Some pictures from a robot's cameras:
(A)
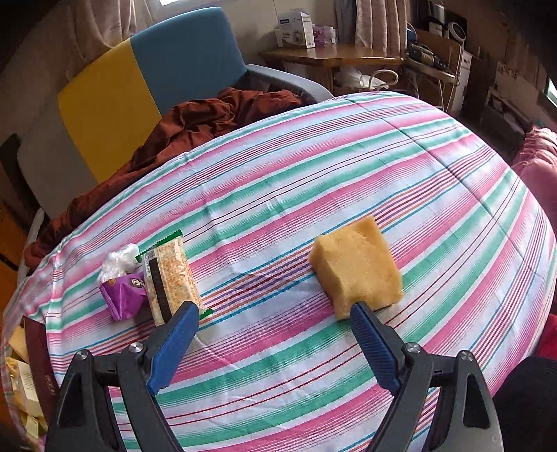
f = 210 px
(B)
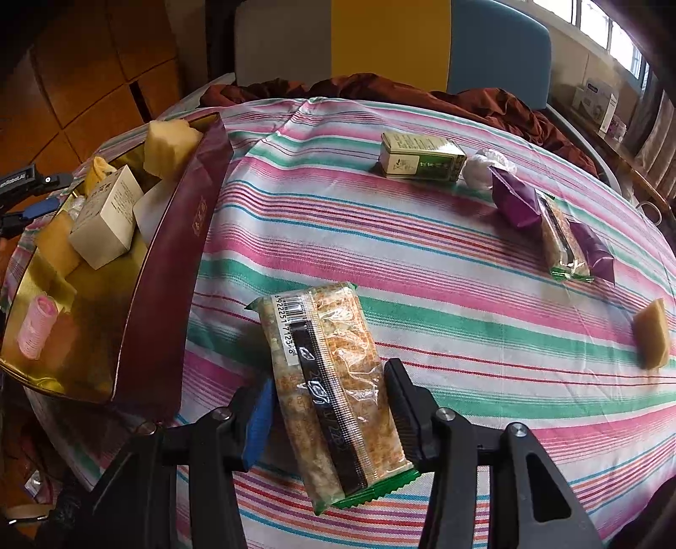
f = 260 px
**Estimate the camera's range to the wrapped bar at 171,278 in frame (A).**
7.2 inches

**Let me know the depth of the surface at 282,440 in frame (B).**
4.3 inches

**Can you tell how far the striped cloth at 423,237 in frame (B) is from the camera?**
6.7 inches

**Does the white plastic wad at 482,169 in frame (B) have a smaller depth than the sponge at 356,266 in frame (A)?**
no

